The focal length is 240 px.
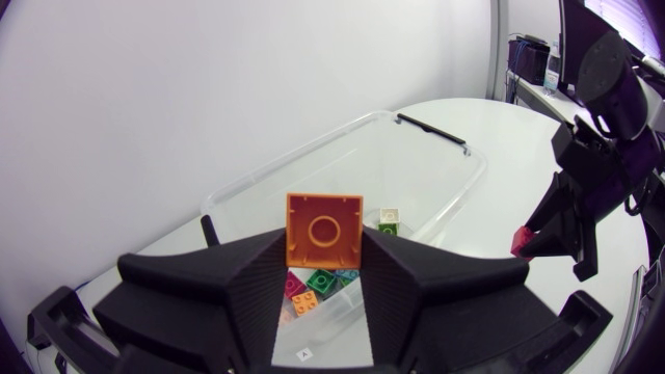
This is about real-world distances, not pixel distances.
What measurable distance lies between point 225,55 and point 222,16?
0.081 metres

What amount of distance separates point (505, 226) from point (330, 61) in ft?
1.704

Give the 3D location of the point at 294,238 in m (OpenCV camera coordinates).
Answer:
(-0.012, 0.030, 0.098)

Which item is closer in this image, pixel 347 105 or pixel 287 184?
pixel 287 184

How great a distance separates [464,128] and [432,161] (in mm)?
406

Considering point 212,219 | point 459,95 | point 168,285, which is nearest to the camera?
point 168,285

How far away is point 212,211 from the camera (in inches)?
9.03

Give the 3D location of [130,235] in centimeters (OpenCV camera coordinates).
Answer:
(-44.0, 15.1, 39.1)

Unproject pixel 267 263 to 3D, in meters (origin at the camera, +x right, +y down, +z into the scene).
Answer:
(-0.017, 0.029, 0.068)

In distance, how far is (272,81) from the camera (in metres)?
0.468

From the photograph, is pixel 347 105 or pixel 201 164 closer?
pixel 201 164

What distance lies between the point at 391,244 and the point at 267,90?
463 mm

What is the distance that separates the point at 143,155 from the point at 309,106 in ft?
1.269

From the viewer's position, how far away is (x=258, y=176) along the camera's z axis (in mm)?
268

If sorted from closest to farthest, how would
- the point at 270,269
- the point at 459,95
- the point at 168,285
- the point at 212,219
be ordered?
the point at 168,285, the point at 270,269, the point at 212,219, the point at 459,95

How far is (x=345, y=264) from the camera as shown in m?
0.096

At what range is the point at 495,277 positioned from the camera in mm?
37

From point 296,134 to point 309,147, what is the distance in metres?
0.278

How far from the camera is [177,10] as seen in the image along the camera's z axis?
28.4cm

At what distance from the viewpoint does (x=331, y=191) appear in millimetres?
336

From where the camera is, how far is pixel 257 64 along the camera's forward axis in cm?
43.1

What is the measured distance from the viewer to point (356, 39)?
0.539 meters

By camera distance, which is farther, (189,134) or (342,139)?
(189,134)
